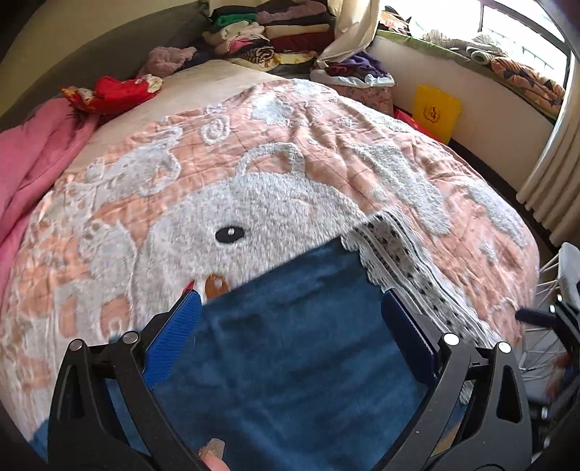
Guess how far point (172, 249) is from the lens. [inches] 8.4
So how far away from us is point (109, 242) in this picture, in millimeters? 218
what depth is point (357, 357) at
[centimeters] 13.9
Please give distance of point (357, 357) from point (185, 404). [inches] 5.2
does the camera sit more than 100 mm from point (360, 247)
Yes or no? yes
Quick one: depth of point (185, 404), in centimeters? 11.4
